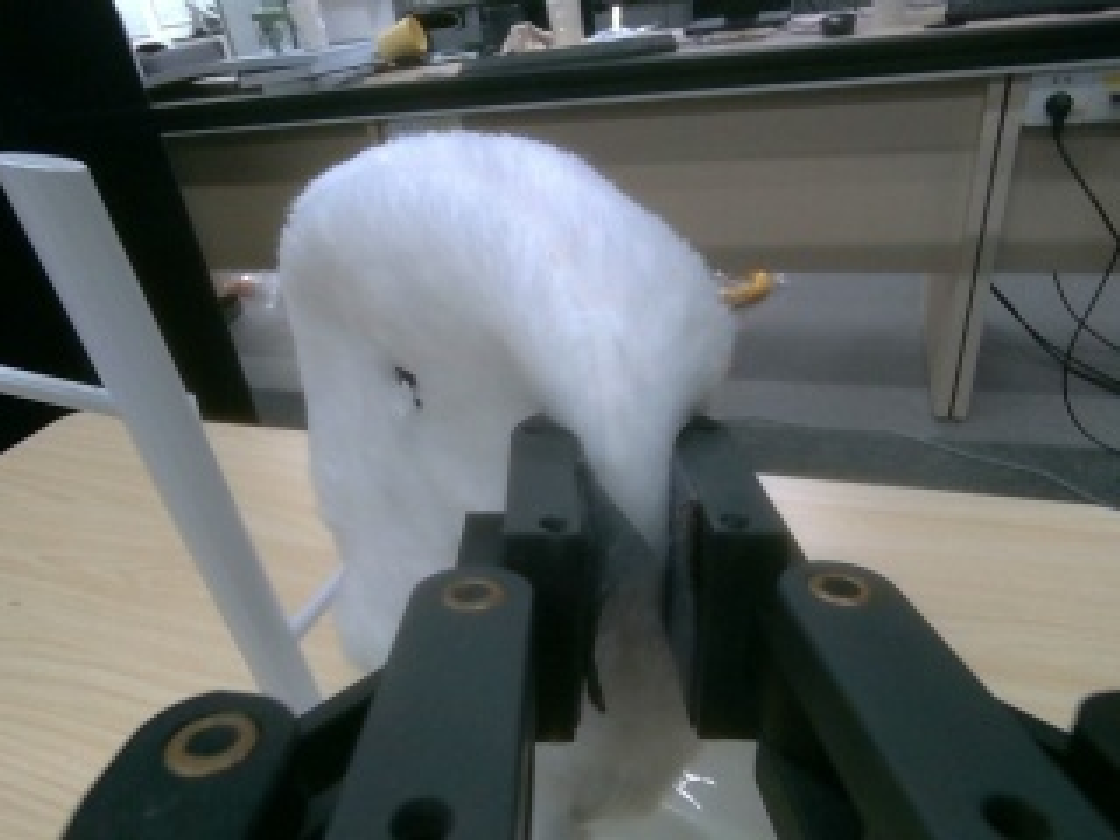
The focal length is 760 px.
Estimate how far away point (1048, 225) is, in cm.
128.1
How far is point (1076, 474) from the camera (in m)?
1.317
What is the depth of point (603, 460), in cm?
9.3
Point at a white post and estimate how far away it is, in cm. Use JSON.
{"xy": [47, 183], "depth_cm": 18.4}
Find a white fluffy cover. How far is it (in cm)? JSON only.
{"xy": [488, 274], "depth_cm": 9.5}
